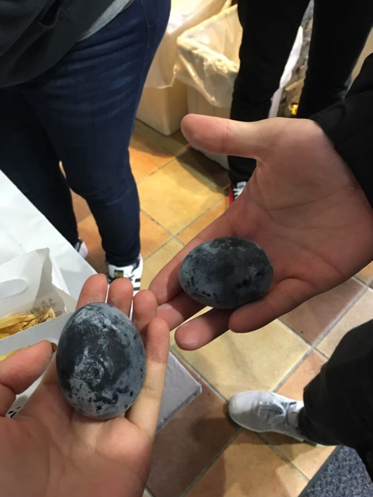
the white sneaker at (266, 413) width (real) (metres):
0.12
the black and white striped sneaker at (127, 273) real width (metres):
0.12
